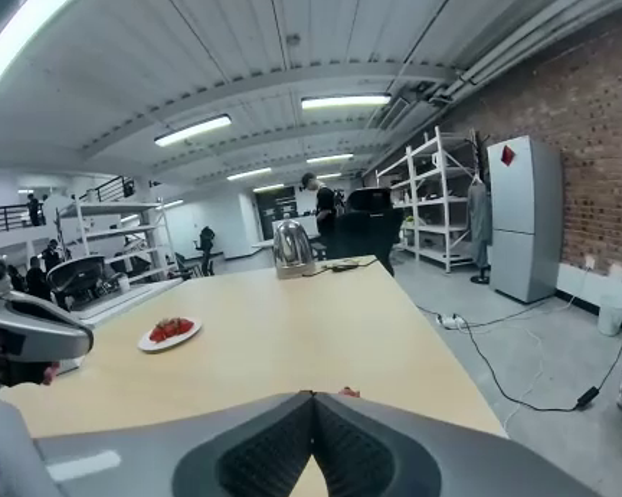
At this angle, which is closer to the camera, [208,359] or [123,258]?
[208,359]

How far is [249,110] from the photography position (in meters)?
3.25

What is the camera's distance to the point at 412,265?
3473 millimetres

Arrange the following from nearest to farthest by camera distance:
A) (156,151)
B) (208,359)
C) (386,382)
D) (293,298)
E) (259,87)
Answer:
(386,382)
(208,359)
(293,298)
(259,87)
(156,151)

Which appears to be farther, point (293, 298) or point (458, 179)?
point (458, 179)

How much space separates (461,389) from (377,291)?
0.35 meters

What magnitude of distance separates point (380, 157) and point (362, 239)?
4.57 metres

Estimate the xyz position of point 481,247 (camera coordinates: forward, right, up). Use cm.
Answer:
(214.6, 195.9, 8.1)

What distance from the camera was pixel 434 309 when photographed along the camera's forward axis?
6.103 feet

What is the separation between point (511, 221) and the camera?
5.339 ft

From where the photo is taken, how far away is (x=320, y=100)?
8.752 feet

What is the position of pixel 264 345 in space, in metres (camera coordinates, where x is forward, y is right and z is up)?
(0.352, -0.084, -0.167)

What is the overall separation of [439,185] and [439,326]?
2.84 metres

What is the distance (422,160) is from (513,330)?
3.43 m

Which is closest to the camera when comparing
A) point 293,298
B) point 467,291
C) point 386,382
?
point 386,382

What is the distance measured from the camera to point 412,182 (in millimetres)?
3533

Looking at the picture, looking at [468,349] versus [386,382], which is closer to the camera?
[386,382]

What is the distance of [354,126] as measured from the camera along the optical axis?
4247mm

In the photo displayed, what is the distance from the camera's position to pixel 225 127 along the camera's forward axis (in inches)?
143.64

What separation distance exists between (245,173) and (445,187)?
14.216 feet

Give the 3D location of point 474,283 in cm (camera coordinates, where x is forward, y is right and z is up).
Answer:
(225.2, 198.8, -35.7)

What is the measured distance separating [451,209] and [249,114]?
12.227ft

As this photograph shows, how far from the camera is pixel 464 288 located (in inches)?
84.92
